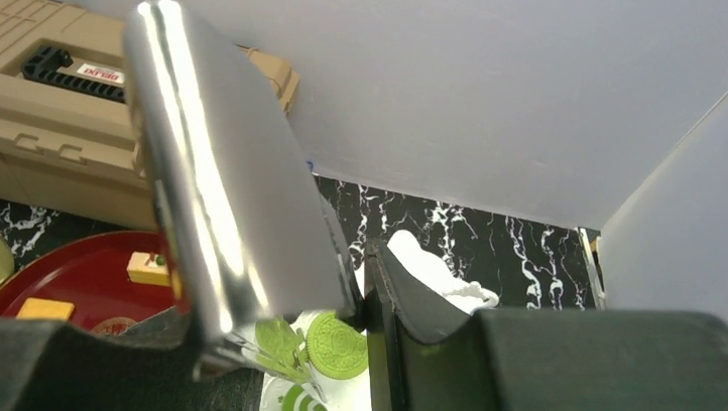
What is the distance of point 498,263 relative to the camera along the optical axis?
2.313 feet

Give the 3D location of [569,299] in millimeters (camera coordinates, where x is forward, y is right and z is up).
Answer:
(687, 315, -145)

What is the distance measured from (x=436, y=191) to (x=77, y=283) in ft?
1.823

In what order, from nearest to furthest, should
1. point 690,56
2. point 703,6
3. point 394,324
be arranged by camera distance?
point 394,324 < point 703,6 < point 690,56

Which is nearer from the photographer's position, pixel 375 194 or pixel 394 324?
pixel 394 324

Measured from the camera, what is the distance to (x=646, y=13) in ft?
1.731

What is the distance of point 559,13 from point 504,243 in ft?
1.167

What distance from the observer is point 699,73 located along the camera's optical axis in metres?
0.569

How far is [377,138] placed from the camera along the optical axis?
2.310 feet

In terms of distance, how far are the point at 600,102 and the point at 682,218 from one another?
0.629 feet

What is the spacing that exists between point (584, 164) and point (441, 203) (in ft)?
0.760

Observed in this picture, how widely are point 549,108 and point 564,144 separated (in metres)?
0.072

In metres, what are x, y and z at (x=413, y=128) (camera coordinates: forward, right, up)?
(0.682, 0.077, 0.120)

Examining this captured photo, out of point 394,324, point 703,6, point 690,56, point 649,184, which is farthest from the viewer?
point 649,184

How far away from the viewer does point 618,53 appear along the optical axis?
56.7cm

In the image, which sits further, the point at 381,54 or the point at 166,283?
the point at 381,54

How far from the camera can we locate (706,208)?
570 mm

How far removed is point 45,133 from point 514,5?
565 mm

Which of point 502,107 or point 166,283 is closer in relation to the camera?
point 166,283

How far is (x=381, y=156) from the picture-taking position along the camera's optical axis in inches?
28.60

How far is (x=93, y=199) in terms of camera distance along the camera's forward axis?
21.78 inches

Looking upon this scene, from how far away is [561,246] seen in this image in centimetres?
75.4

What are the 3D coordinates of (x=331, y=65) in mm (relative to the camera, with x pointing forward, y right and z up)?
(627, -48, 202)
